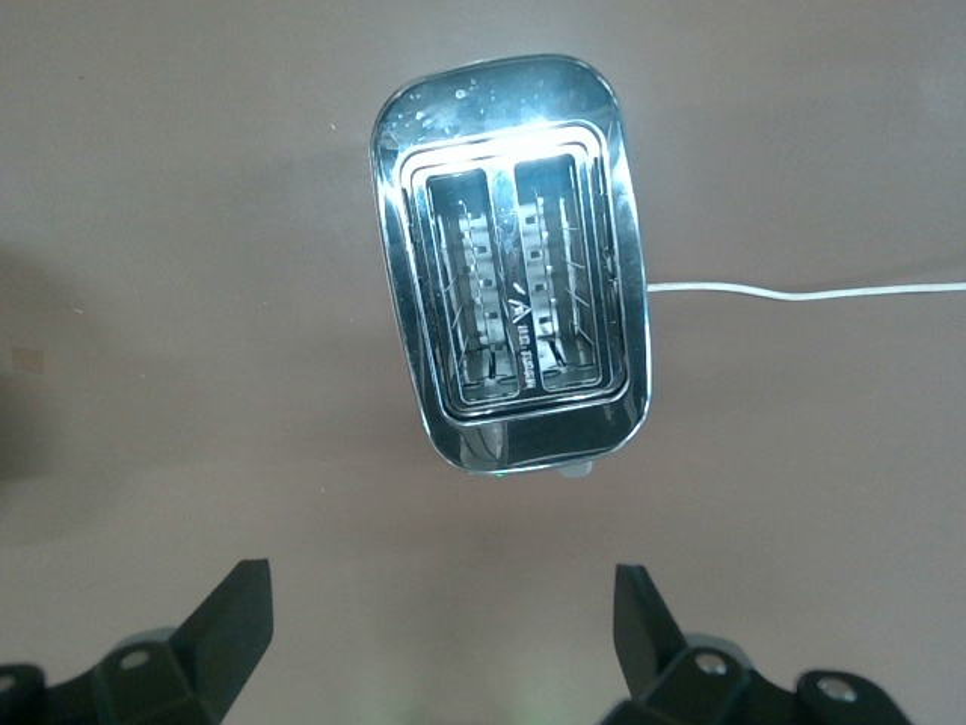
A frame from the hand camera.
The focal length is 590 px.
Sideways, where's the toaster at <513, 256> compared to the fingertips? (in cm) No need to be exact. Right: 3 cm.
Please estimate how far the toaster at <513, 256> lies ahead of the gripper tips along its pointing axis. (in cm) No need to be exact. 20 cm.
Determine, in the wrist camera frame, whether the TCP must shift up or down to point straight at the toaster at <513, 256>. Up.
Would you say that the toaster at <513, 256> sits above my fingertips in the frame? Yes.
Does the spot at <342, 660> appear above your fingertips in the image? No.
